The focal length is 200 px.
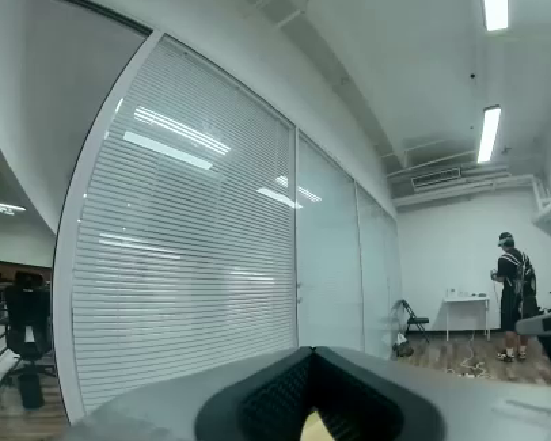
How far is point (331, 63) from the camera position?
1998 millimetres

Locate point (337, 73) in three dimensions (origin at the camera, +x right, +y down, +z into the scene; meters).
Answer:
(0.681, -1.769, 2.117)

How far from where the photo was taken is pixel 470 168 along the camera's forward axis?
2.79 metres

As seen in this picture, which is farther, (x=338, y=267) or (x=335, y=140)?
(x=335, y=140)

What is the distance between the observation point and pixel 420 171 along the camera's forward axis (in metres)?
3.32

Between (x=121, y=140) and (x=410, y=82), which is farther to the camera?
(x=410, y=82)

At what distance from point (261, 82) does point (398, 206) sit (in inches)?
135.88

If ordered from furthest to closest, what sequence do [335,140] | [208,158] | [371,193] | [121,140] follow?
[371,193] → [335,140] → [208,158] → [121,140]

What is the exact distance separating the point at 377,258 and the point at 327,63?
2505mm

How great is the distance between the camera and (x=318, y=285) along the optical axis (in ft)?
4.86

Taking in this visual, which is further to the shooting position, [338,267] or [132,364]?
[338,267]

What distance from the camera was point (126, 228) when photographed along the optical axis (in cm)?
70.5

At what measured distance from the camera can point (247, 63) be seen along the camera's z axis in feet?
4.25

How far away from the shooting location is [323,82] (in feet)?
7.12

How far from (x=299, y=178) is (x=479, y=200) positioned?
382.8cm

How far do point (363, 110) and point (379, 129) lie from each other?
18.33 inches

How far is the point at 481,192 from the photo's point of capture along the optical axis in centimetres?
276.5

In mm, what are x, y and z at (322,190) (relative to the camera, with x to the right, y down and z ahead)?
(401, -263, 1735)

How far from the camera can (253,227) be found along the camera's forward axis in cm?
114.6

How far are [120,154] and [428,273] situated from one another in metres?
4.37

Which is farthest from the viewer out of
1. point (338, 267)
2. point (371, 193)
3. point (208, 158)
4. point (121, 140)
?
point (371, 193)

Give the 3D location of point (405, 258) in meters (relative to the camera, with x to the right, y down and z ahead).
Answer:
(2.467, 0.703, 3.392)

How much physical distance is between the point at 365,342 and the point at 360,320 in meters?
0.34
